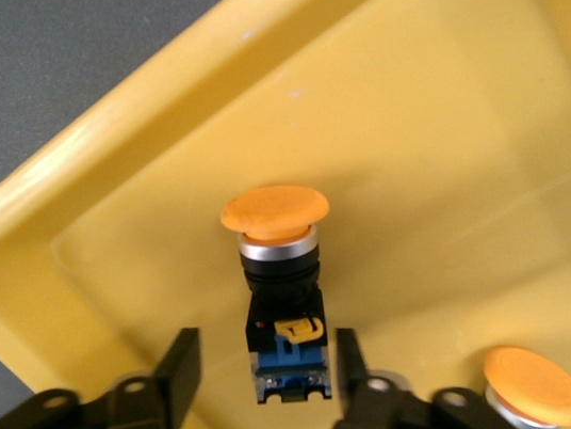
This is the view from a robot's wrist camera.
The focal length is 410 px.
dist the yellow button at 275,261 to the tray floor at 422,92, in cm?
about 8.5 centimetres
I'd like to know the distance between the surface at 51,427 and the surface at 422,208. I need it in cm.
about 14.3 centimetres
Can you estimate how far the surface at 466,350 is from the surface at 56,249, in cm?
about 18.8 centimetres
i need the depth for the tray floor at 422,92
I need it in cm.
about 15.5 centimetres
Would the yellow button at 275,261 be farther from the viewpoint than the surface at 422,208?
nope
